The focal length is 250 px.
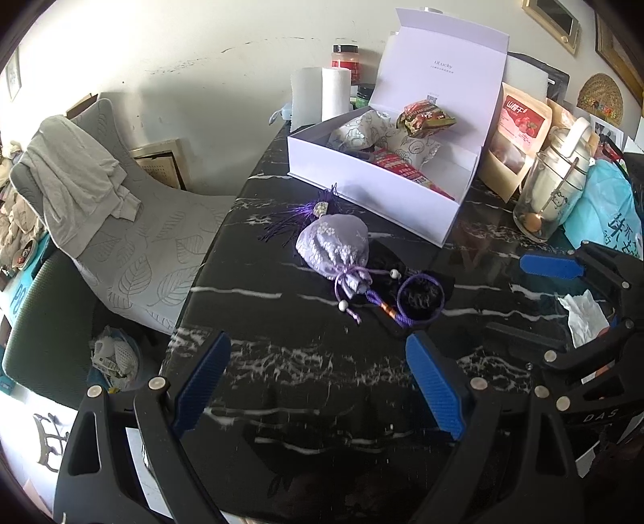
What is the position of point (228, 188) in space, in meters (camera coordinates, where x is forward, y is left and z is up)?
(0.857, 0.337, 0.268)

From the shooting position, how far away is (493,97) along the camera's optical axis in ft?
0.911

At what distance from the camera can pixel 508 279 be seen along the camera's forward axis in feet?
0.727

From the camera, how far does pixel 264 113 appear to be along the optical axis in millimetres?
628

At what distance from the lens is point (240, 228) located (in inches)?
10.60

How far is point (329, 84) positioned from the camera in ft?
1.180

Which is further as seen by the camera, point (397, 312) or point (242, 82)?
point (242, 82)

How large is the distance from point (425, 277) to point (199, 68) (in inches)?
31.46

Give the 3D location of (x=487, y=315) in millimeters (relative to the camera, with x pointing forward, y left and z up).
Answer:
(197, -164, -53)

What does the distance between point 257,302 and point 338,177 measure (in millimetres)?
173

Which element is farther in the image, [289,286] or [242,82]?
[242,82]

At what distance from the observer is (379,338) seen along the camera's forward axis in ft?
0.620

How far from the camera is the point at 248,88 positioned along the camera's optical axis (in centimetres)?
56.6

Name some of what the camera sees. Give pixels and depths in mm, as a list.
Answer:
- open white box (402, 201): 248 mm
- lilac pouch (333, 244): 204 mm
- counter (281, 362): 177 mm

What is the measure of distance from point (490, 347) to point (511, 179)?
0.912 feet

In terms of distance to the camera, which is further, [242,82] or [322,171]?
[242,82]

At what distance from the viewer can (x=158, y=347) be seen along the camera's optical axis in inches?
34.20

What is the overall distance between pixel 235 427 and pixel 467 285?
24.4 cm
